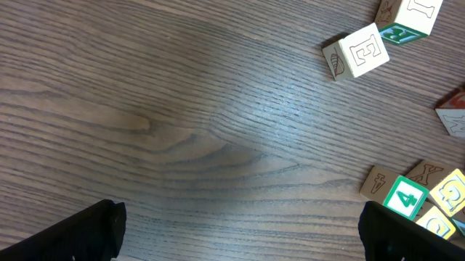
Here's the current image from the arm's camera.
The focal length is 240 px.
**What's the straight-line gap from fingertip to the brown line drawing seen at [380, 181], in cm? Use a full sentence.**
Distance from the claw tips to the brown line drawing seen at [380, 181] is estimated at 16.1 centimetres.

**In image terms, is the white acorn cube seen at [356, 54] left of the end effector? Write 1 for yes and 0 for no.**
0

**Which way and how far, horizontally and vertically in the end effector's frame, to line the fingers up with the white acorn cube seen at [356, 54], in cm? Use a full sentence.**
The in-plane displacement from the gripper axis to the white acorn cube seen at [356, 54] amounts to 9.1 centimetres right and 4.7 centimetres up.

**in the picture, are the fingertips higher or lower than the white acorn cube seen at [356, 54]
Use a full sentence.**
The fingertips are lower in the picture.

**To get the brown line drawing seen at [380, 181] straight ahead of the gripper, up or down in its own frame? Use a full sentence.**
For pointing at the brown line drawing seen at [380, 181], the required vertical shift in gripper coordinates is down.

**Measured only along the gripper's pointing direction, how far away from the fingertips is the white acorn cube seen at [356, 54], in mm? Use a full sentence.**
The remaining forward travel before the fingers are even with the white acorn cube seen at [356, 54] is 109 millimetres.

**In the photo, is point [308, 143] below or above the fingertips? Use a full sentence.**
In the photo, point [308, 143] is above the fingertips.

